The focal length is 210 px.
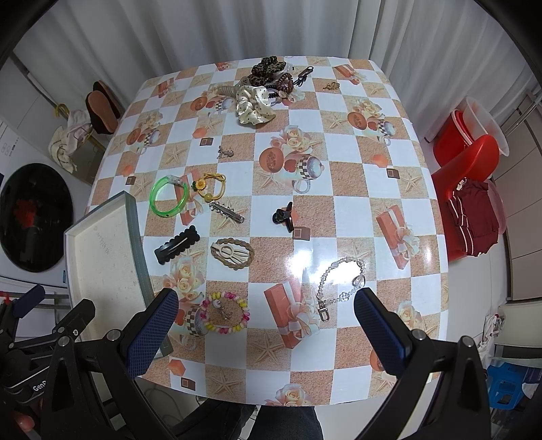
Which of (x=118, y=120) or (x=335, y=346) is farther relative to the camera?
(x=118, y=120)

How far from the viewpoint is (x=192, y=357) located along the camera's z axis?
0.264m

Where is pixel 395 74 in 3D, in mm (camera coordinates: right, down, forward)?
(553, -665, 561)

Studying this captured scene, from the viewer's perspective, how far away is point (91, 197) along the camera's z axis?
0.358 metres

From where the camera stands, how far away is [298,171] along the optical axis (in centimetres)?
32.9

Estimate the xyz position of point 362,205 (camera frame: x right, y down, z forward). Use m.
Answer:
(0.154, -0.041, 0.304)

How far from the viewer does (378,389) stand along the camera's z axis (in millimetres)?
221

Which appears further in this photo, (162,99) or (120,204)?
(162,99)

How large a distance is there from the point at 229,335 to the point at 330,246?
0.196m

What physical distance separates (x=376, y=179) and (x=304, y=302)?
235 millimetres

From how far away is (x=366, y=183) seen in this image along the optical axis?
1.028 feet

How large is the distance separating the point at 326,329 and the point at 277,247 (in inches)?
5.46

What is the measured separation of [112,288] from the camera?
0.295 meters

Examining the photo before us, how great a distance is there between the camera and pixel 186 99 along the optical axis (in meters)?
0.412

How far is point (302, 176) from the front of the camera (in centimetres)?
32.6

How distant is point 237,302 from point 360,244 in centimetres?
19.9

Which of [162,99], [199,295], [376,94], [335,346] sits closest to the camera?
[335,346]
